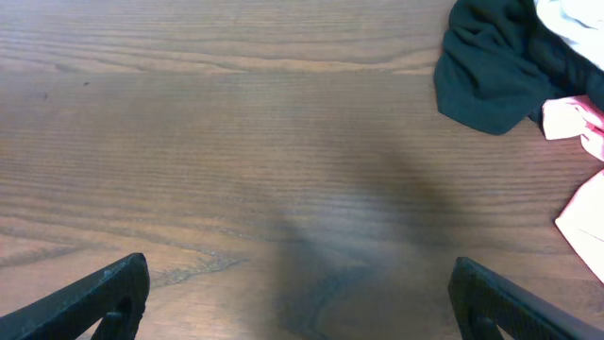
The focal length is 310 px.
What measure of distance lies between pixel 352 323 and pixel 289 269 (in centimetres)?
4.8

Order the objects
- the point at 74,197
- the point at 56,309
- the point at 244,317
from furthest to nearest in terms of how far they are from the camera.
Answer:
1. the point at 74,197
2. the point at 244,317
3. the point at 56,309

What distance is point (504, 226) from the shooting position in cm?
20.0

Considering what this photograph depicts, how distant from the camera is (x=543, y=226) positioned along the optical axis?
0.20 meters

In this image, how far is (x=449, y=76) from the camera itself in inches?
10.16

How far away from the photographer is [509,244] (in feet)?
0.63

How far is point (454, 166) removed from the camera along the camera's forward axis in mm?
227

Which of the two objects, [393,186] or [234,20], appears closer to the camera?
[393,186]

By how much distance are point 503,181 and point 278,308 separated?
0.18 meters

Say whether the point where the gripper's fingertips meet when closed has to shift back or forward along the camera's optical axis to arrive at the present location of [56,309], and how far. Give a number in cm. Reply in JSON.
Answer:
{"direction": "back", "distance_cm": 3.4}

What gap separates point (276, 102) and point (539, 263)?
223 millimetres

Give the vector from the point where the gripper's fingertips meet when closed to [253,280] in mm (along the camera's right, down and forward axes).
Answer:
(-29, 35, 97)

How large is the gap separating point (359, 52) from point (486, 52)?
0.368 feet

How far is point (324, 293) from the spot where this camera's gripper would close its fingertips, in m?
0.10

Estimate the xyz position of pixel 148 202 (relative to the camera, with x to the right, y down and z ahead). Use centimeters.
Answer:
(-11.2, 2.5, 22.7)

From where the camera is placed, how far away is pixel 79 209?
22.7 centimetres

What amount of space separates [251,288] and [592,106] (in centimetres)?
26.1

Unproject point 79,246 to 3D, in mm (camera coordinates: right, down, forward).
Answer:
(-153, 54, 211)

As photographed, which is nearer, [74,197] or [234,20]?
[74,197]

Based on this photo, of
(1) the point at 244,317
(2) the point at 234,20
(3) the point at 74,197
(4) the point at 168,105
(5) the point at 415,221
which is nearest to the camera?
(1) the point at 244,317

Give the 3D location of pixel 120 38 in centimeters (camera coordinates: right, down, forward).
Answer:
(-20.4, -14.9, 34.6)

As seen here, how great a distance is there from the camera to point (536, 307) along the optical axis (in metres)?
0.07

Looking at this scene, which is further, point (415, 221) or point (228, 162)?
point (228, 162)

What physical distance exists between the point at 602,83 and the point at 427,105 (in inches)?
4.24

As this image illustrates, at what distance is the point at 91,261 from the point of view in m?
0.20

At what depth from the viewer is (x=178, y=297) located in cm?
18.9

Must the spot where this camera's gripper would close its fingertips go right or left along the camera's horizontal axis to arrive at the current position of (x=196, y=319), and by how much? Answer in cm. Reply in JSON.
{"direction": "left", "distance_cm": 6.1}
